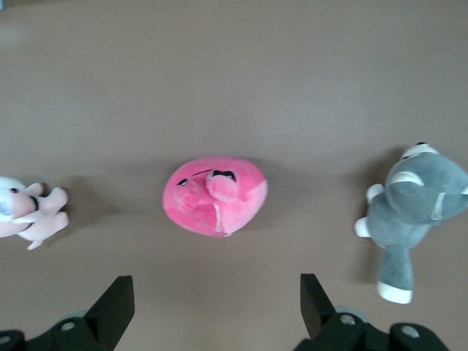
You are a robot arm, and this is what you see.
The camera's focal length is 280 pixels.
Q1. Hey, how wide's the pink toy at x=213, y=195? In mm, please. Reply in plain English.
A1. For the pink toy at x=213, y=195, the width is 171 millimeters.

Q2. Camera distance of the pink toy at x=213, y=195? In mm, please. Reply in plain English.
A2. The depth of the pink toy at x=213, y=195 is 431 millimeters.

